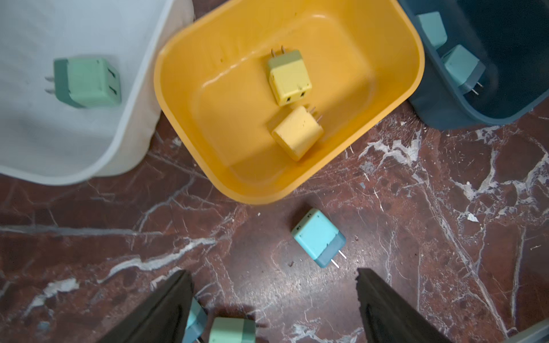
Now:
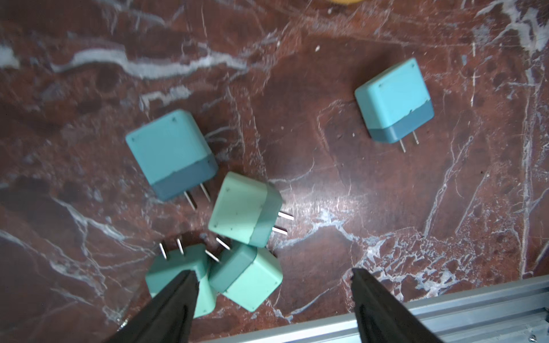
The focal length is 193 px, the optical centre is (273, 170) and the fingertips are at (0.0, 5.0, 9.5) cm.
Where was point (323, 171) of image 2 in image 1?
[287, 294]
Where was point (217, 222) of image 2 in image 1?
out of view
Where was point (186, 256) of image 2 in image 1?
out of view
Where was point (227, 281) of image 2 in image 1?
out of view
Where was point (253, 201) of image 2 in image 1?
out of view
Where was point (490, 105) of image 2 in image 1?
[397, 205]
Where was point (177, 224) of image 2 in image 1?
out of view
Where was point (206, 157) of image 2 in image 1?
[196, 320]
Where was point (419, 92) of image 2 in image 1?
[329, 231]
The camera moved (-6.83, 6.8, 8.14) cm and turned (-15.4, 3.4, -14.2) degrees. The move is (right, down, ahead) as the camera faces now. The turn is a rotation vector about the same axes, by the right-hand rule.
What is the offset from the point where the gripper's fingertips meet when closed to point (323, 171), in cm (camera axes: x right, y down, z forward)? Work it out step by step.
Same point in image 1: (287, 294)
Lens distortion: small
Without the rotation = (287, 294) rotated by (15.4, -3.4, 14.2) degrees = (253, 229)
Shift in x = 253 - 323 = -70 px
Pixels from centre = 253 - 273 = -20 px
Depth = (focal length * move right - pixels from centre * move ahead) / shift = (193 * (-6.83) - (-20) * 8.14) / (-70) = (-1318.19 - (-162.8)) / (-70) = -1155.39 / (-70) = 16.5 cm
Right of the camera = (x - centre x) * depth / focal length = (323 - 273) * 16.5 / 193 = 4.3 cm
Down from the camera = (y - centre y) * depth / focal length = (171 - 170) * 16.5 / 193 = 0.1 cm
From the fingertips = (right, down, depth) - fingertips = (4.3, 0.1, 16.5) - (0.0, 5.0, 9.5) = (4.3, -4.9, 7.0) cm
Between the fingers? no
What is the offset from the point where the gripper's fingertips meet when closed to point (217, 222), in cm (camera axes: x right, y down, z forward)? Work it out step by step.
Same point in image 1: out of view, so can't triangulate
Depth ≈ 13.7 cm
Right of the camera ≈ -4.0 cm
Down from the camera ≈ 3.5 cm
From the fingertips = (right, down, depth) - fingertips = (-4.0, 3.5, 13.7) - (0.0, 5.0, 9.5) = (-4.0, -1.5, 4.2) cm
Between the fingers? no
